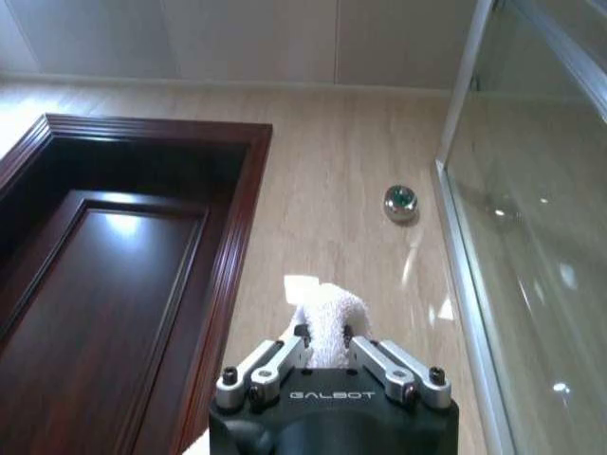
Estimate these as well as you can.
**Question:** Given the surface at (481,309) and the surface at (65,96), return the one closer to the camera.
A) the surface at (65,96)
B) the surface at (481,309)
**Answer:** B

**Question:** Depth estimate for the surface at (53,178), please.
A) 1400 mm
B) 994 mm
C) 1972 mm
D) 706 mm
**Answer:** B

**Question:** Estimate depth: the surface at (581,31).
A) 380 mm
B) 615 mm
**Answer:** A

**Question:** How far away does the surface at (247,311) sit from the point where this was shot?
A) 2203 mm
B) 1197 mm
C) 353 mm
D) 650 mm
**Answer:** D

**Question:** Is the surface at (483,145) less than 400 mm away from where the picture was taken?
A) No
B) Yes
**Answer:** A

**Question:** How far is it from the surface at (483,145) over to the surface at (247,311)?
A) 1208 mm
B) 598 mm
C) 850 mm
D) 1716 mm
**Answer:** B

**Question:** How far is the surface at (567,363) from me, looking through this camera?
A) 801 mm
B) 112 mm
C) 216 mm
D) 415 mm
**Answer:** D

**Question:** Length of the straight line joining the surface at (567,363) and the surface at (581,31)?
A) 329 mm
B) 74 mm
C) 156 mm
D) 35 mm
**Answer:** A

